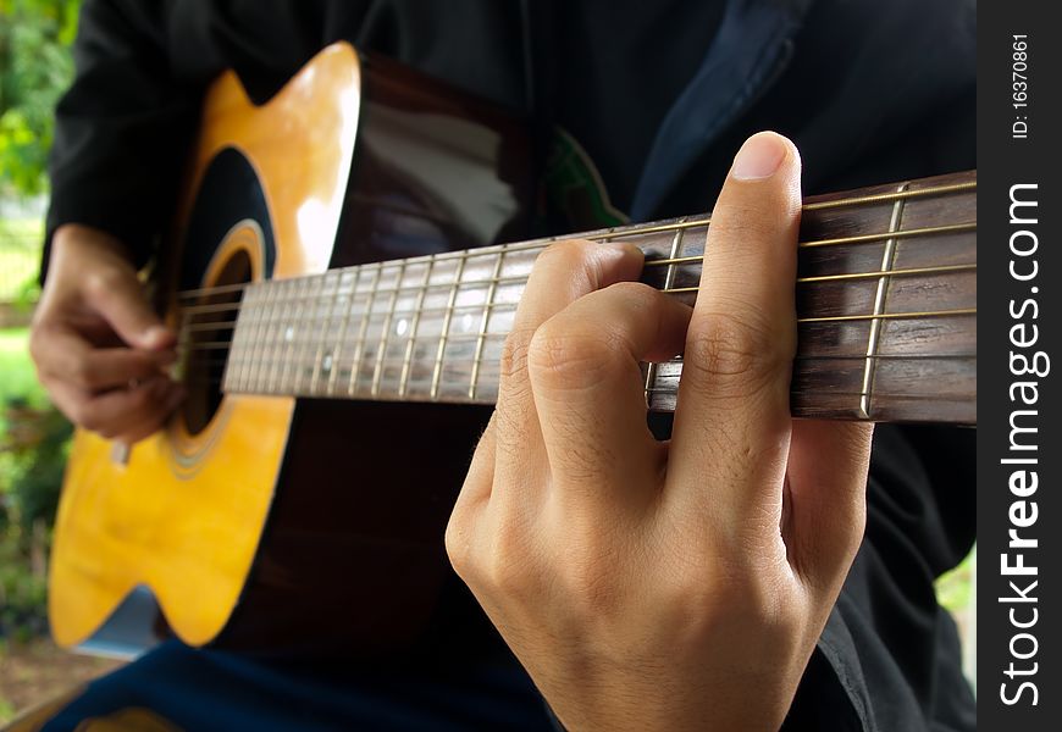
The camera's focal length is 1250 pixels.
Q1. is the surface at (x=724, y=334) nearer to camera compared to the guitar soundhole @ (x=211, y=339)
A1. yes

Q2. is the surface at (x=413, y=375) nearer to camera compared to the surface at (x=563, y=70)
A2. yes

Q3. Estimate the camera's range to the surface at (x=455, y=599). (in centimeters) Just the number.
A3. 50.8

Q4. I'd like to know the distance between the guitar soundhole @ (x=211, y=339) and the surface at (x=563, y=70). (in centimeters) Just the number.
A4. 20.5

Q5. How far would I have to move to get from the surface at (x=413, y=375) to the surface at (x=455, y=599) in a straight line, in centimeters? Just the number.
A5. 14.1

